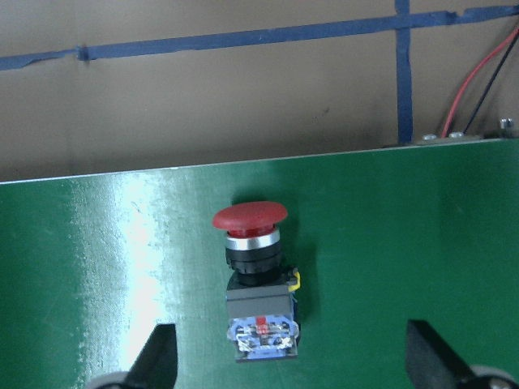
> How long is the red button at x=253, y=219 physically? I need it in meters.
0.040 m.
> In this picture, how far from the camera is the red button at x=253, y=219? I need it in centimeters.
19.8 cm.
